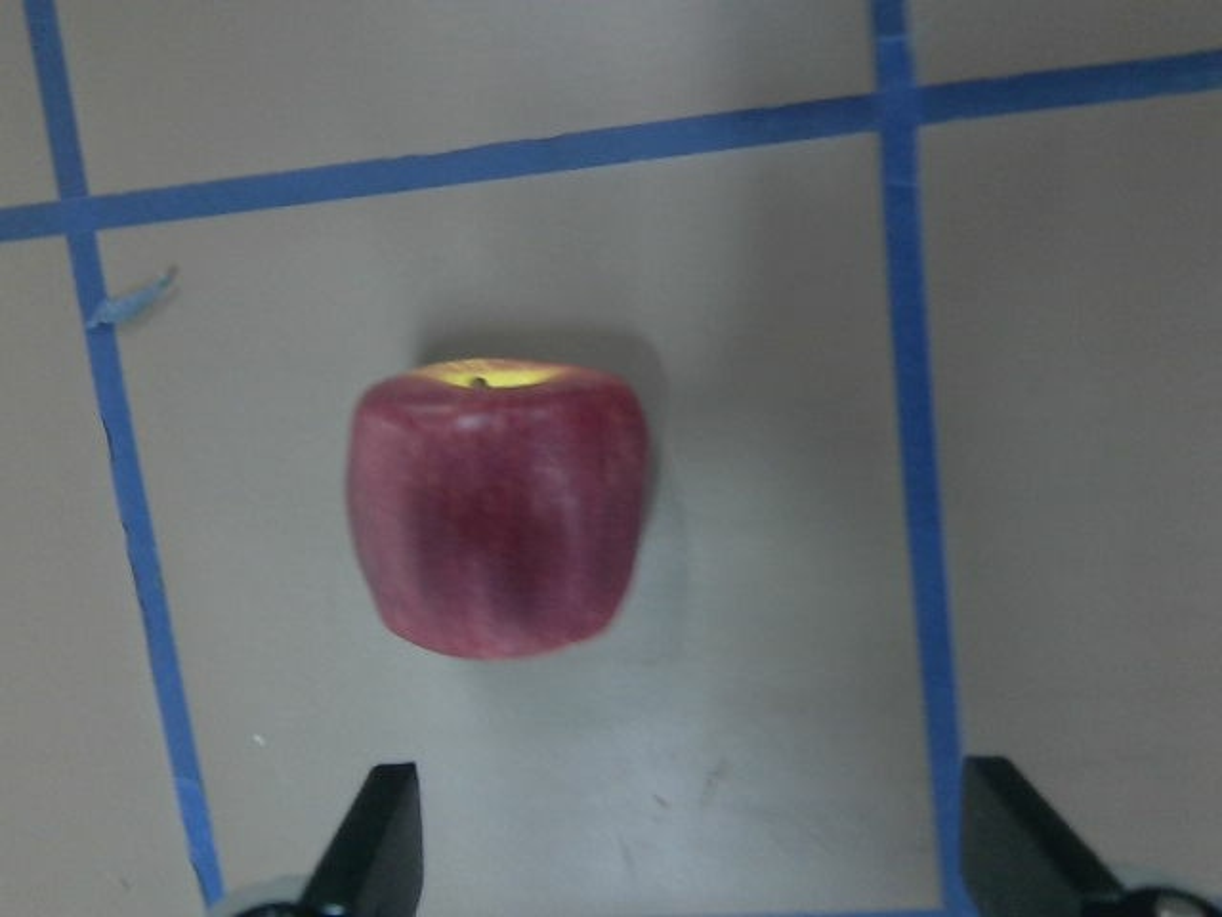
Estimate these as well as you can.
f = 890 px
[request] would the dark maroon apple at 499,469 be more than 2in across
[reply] Yes.
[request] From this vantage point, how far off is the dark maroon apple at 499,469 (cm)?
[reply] 23cm.
